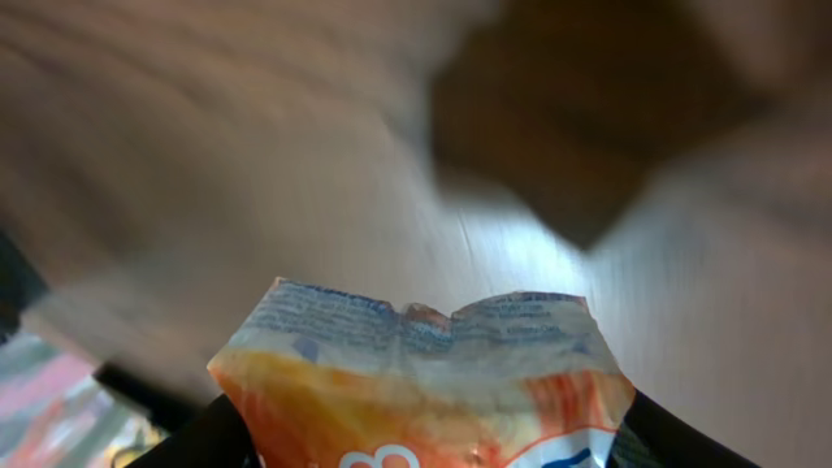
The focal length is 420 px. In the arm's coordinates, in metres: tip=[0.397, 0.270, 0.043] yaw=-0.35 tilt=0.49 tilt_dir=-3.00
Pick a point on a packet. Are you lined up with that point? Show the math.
Packet: pixel (368, 388)
Where the gripper would land: (482, 254)
Gap right in the picture: about 0.002 m
Gap up in the picture: about 0.027 m (measured in the arm's xy plane; from this camera angle, the point appears below the landing spot)
Picture right, in the arm's axes = (cos(yaw), sin(yaw)) = (cos(-0.35), sin(-0.35)) = (0.939, -0.343)
Picture up, in the arm's axes = (-sin(yaw), cos(yaw)) = (0.343, 0.939)
Move = gap right * picture right + gap up * picture up = 0.002 * (0.939, -0.343) + 0.027 * (0.343, 0.939) = (0.011, 0.025) m
Target = tip + move = (0.397, 0.270) + (0.011, 0.025) = (0.408, 0.295) m
Distance to move = sqrt(0.011^2 + 0.025^2) = 0.027 m
Lined up (within 0.02 m)? 0.027 >= 0.02, so no
